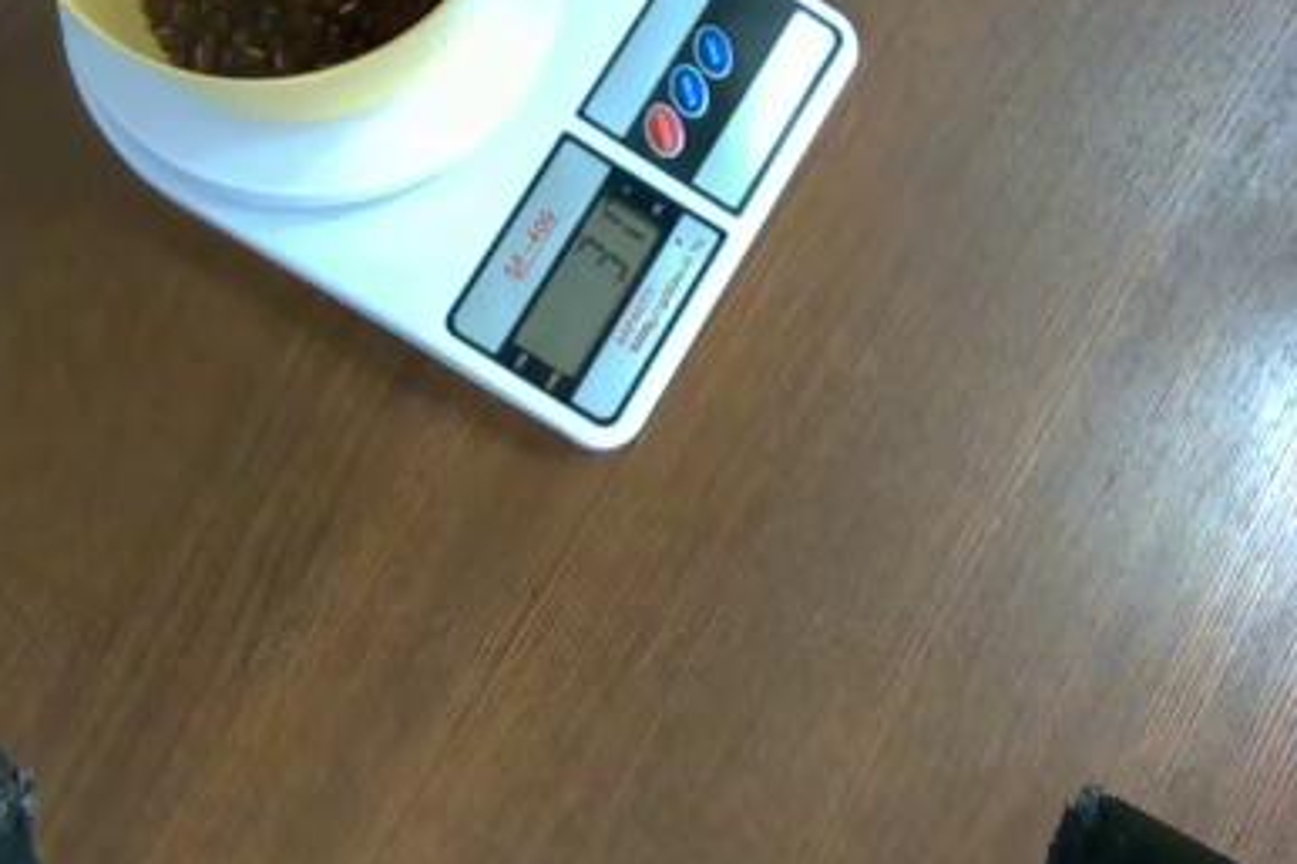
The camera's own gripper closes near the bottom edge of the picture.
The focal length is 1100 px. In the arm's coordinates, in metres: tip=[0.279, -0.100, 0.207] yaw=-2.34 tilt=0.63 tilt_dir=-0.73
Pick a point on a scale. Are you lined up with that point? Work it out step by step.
Scale: at (636, 223)
Where the gripper would land if it went straight down: (570, 711)
Error right in the image ≈ 0.019 m
Error up in the image ≈ 0.138 m
Image right, in the arm's axes = (cos(yaw), sin(yaw)) = (cos(-2.34), sin(-2.34)) = (-0.696, -0.718)
Image up, in the arm's axes = (-sin(yaw), cos(yaw)) = (0.718, -0.696)
Move = error right × image right + error up × image up = 0.019 × (-0.696, -0.718) + 0.138 × (0.718, -0.696) = (0.086, -0.110) m
Goal = tip + move = (0.279, -0.100) + (0.086, -0.110) = (0.365, -0.210) m
Length of the move = √(0.086² + (-0.110)²) = 0.140 m
Lined up (within 0.02 m)? 0.140 ≥ 0.02, so no
